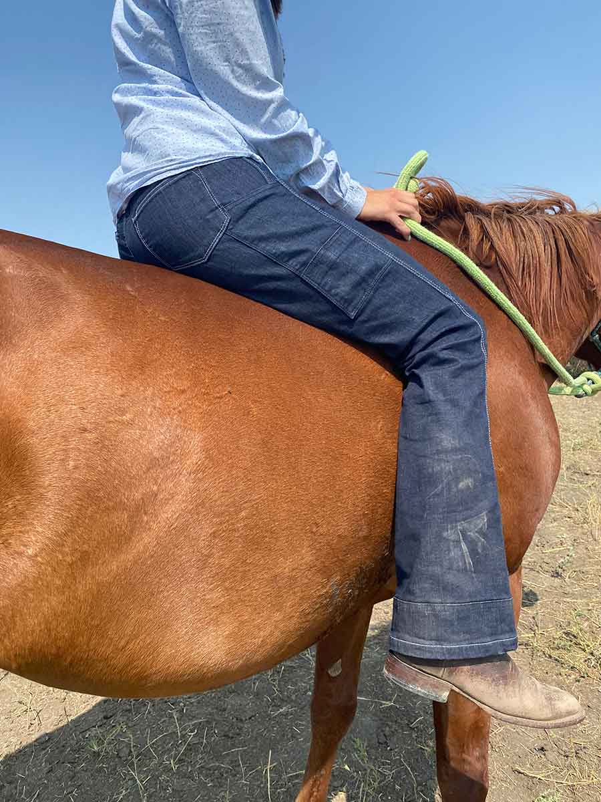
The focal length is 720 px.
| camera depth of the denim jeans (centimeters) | 93.7 |
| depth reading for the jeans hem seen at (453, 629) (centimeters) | 89.4 |
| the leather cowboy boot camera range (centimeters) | 91.0 |
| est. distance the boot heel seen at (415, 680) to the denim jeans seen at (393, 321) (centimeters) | 45.9 |
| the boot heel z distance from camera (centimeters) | 91.7 |
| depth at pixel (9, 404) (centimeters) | 76.0 |
